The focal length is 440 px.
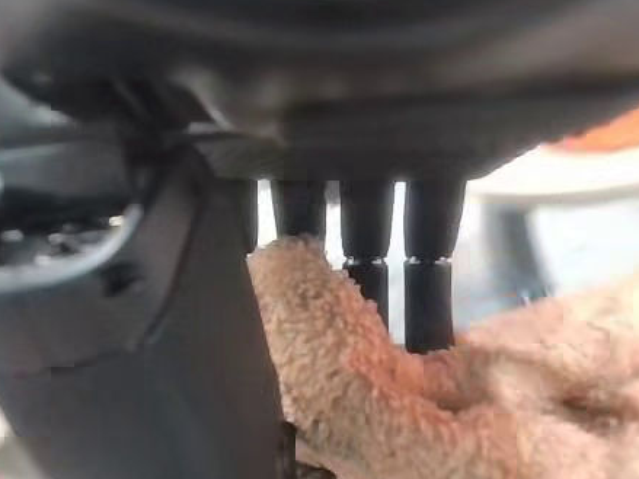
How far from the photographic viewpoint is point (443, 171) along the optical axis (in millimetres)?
79

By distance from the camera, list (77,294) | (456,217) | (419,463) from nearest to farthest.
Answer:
(77,294) → (419,463) → (456,217)

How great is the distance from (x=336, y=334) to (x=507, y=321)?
35 millimetres

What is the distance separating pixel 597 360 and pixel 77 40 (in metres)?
0.09

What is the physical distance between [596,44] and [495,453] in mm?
61

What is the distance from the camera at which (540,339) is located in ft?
0.27

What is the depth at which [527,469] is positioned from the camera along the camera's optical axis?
0.231 feet

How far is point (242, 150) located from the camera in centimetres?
6.8

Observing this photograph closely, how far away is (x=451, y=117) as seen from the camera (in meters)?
0.06

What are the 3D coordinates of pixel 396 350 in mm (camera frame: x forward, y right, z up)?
(83, 15, -22)

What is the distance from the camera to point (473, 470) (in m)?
0.07

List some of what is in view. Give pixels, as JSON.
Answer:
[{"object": "cloth", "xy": [520, 420]}]

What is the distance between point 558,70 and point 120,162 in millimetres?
52

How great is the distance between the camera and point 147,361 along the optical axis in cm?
4.8

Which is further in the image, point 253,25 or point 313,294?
point 313,294

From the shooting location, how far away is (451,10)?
4.7cm

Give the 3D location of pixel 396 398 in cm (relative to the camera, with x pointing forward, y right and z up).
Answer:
(7.5, 1.4, -2.8)
